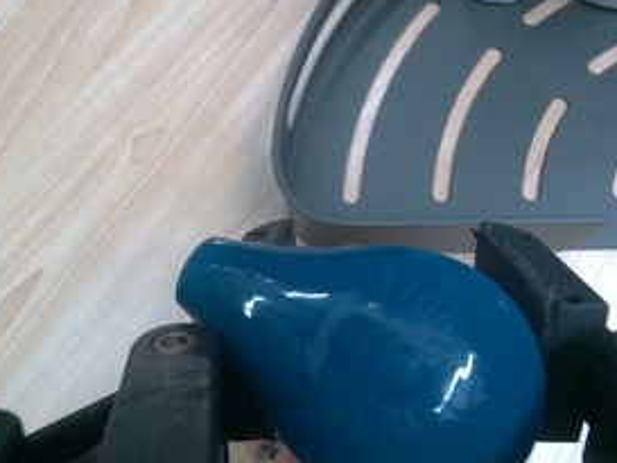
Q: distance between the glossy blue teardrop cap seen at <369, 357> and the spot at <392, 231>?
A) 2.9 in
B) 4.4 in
B) 4.4 in
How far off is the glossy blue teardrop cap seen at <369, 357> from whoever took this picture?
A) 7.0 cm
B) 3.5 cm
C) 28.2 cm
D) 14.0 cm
A) 7.0 cm
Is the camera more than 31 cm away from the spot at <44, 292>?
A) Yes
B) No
B) No
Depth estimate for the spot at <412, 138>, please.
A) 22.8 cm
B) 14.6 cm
A) 22.8 cm
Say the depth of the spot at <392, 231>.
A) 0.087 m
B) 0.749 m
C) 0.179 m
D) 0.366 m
C) 0.179 m
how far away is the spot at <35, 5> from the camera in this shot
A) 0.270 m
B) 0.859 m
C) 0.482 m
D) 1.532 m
A) 0.270 m
